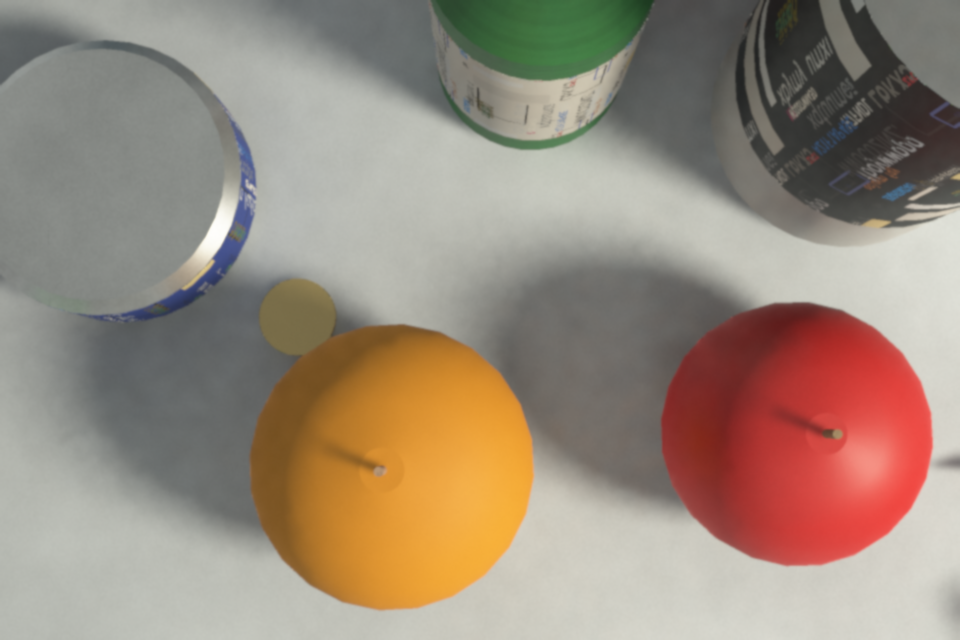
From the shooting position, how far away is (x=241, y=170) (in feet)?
1.24

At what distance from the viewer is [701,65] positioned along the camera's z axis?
40.9 cm

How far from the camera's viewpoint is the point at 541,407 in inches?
15.74

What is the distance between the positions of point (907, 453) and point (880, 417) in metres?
0.01

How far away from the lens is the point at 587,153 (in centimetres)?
40.7

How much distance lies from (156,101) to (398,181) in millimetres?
81

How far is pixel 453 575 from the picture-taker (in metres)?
0.34

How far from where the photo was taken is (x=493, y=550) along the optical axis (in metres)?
0.34

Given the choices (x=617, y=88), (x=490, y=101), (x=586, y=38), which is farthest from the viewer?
(x=617, y=88)

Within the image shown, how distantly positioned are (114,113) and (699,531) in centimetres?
22.5

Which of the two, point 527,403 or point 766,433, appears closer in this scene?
point 766,433

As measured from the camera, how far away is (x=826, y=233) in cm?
38.6

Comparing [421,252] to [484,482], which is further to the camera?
[421,252]

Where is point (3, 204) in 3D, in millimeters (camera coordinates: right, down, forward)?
(-143, -35, 371)

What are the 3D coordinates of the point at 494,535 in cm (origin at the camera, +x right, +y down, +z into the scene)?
(0.4, 5.9, 33.7)

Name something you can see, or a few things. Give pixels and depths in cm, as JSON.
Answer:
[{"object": "can", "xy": [119, 182], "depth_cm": 37.1}]

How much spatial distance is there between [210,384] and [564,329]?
11.7 cm

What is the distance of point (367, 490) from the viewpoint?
1.057 feet
